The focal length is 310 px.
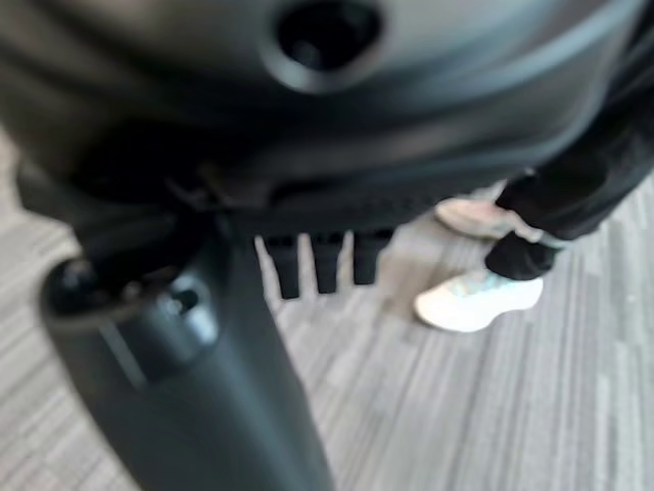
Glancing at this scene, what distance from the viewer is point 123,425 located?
61 mm

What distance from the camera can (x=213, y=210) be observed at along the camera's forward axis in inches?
2.46

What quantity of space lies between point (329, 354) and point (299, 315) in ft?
0.33

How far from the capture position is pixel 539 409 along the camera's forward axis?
1.718 feet

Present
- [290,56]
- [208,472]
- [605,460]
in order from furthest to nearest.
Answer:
1. [605,460]
2. [208,472]
3. [290,56]

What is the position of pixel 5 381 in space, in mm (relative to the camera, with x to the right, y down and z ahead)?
(-602, 235, 569)

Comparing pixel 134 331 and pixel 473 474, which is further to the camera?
pixel 473 474

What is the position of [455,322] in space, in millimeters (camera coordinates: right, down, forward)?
(252, 130, 603)

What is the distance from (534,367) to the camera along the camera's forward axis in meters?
0.57

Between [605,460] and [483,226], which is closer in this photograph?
[605,460]

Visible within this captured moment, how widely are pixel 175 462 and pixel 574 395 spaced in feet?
2.27

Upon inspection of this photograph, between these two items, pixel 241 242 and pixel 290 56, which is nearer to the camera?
pixel 290 56

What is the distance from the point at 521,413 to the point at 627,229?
0.61 metres

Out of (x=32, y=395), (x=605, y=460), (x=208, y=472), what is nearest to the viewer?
(x=208, y=472)

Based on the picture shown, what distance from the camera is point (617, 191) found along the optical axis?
15.77 inches

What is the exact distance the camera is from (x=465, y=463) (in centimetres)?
47.6

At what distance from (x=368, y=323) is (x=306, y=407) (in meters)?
0.54

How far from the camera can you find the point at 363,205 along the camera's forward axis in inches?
2.63

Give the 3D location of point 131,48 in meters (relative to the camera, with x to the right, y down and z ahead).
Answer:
(-0.027, -0.029, 0.043)

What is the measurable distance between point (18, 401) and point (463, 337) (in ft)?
2.72

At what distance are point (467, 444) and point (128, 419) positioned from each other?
0.57 metres

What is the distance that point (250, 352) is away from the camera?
0.07m

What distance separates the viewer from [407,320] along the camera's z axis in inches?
24.19
